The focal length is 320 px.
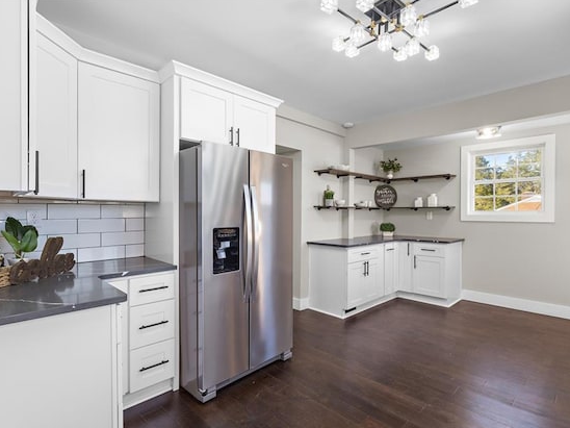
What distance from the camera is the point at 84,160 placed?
216 cm

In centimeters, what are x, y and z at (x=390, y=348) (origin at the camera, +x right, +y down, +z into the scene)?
(100, 127, 297)

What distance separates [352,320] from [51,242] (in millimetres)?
3075

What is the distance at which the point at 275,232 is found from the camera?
2.62 meters

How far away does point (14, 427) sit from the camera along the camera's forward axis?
1229mm

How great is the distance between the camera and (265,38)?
232cm

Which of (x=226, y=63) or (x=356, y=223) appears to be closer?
(x=226, y=63)

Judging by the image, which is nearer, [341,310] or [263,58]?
[263,58]

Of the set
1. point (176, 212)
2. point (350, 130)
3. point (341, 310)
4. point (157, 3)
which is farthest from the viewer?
point (350, 130)

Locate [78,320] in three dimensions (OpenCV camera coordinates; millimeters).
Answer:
(-886, 456, 1374)

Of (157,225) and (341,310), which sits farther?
(341,310)

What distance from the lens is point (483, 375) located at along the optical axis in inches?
96.8

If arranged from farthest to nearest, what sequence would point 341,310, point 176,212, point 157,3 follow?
point 341,310 > point 176,212 > point 157,3

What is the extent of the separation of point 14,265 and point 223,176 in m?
1.27

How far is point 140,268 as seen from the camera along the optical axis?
7.17 ft

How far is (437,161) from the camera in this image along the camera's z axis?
4911 mm

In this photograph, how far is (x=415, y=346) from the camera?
3.01m

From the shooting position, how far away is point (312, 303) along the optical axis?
4208 millimetres

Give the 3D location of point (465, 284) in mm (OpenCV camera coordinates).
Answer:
(2650, 1038, 4610)

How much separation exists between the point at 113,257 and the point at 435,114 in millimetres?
3693

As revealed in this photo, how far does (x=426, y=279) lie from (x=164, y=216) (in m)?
3.61

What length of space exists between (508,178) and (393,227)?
5.46 feet

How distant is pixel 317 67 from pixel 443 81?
1266 millimetres
